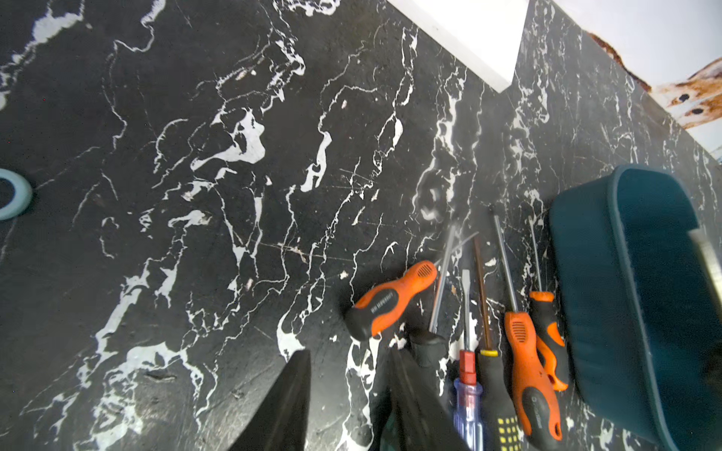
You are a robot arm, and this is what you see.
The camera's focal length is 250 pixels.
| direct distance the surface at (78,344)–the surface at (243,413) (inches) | 3.8 |
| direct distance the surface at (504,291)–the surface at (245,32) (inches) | 12.4 |
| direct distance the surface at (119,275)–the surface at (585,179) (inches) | 19.1 |
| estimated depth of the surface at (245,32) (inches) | 7.9 |
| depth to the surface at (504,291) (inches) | 9.8 |
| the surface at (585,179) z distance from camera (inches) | 13.1 |
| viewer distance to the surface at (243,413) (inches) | 6.2 |
